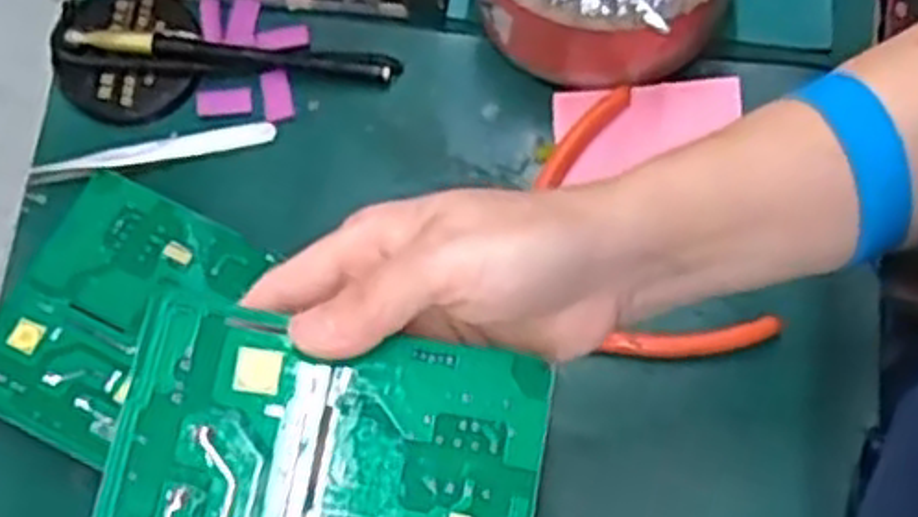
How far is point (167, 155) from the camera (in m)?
0.504
